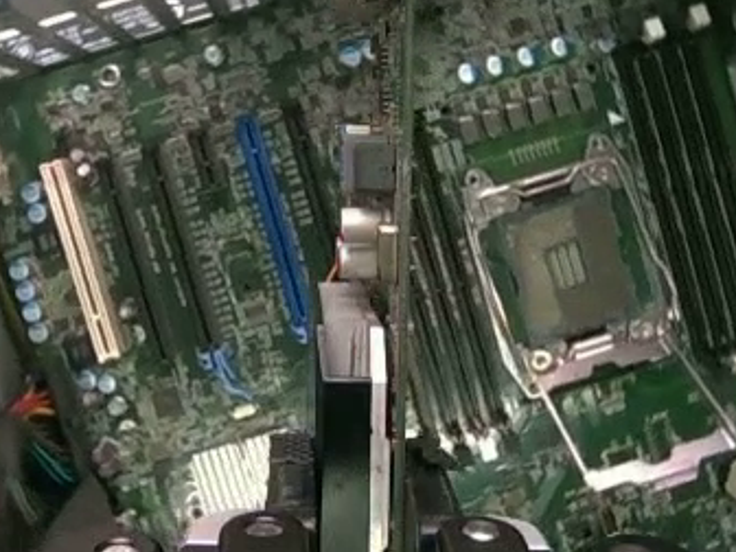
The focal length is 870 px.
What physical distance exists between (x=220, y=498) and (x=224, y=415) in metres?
0.035

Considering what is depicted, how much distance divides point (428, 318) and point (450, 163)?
0.222ft

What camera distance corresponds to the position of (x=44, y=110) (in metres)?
0.354

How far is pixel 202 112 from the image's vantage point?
36.0 centimetres

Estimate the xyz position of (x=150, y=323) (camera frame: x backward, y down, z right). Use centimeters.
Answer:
(-36.6, 2.0, -9.3)

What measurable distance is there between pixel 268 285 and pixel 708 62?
0.700 ft

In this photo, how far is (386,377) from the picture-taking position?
13.4cm

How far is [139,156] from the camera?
359 mm

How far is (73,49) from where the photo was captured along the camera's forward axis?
32.7cm

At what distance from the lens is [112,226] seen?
0.359m

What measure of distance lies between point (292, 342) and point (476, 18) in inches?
6.30

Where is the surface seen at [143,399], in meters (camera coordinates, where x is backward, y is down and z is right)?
(-0.372, 0.053, -0.097)

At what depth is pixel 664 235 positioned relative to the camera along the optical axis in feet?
1.256

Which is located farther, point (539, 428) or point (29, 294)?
point (539, 428)

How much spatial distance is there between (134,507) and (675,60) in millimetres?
303

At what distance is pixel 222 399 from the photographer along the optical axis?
37.5 cm

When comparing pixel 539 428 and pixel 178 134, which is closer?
pixel 178 134

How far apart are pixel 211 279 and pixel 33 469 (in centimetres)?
10.2

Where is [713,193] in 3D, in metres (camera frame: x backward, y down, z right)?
(-0.381, -0.036, 0.150)

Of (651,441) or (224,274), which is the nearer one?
(224,274)

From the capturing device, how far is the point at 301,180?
0.365 metres
